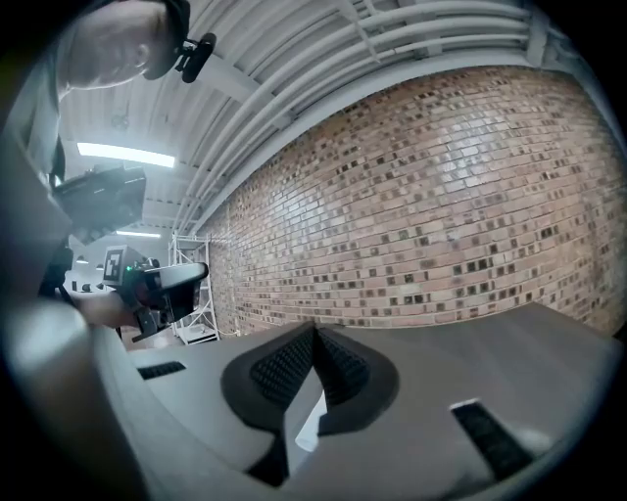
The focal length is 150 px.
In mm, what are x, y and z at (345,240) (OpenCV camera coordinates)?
(209, -43, 946)

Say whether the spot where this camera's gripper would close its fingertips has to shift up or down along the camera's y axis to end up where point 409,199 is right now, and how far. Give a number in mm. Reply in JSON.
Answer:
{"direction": "up", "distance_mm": 322}

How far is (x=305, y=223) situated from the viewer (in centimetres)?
114.4

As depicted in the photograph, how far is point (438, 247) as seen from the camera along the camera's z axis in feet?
2.077

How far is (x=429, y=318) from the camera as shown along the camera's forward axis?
2.062ft

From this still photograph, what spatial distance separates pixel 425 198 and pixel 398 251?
0.341 m

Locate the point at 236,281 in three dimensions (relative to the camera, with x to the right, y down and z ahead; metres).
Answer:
(-0.999, 0.451, 1.757)

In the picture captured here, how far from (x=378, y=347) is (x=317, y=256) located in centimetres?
69.3

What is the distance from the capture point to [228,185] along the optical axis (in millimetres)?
2058

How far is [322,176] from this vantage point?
1.069m

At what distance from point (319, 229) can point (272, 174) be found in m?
0.873

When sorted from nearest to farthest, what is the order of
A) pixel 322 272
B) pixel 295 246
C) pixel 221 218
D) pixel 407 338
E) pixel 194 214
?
pixel 407 338
pixel 322 272
pixel 295 246
pixel 221 218
pixel 194 214

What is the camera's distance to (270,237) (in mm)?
1375

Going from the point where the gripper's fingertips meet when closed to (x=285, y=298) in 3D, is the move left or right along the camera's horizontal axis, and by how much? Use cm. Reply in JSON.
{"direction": "left", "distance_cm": 23.7}

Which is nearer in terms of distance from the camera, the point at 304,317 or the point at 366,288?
the point at 366,288

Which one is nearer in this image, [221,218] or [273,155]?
[273,155]

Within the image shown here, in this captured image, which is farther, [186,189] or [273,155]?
[186,189]

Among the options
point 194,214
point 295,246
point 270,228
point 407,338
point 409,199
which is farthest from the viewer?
point 194,214

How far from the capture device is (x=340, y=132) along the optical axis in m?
0.987

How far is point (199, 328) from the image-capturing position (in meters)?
2.214

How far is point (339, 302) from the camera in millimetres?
947

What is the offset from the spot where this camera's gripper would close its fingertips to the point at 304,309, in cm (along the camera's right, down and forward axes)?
(-6.7, 45.0, 100.7)

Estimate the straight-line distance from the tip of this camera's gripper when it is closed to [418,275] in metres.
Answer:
0.822

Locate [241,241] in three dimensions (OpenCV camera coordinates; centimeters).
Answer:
(-89.0, -6.8, 171.0)

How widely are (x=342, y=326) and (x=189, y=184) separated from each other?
294.7cm

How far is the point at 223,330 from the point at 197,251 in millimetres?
1782

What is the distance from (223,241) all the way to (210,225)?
841mm
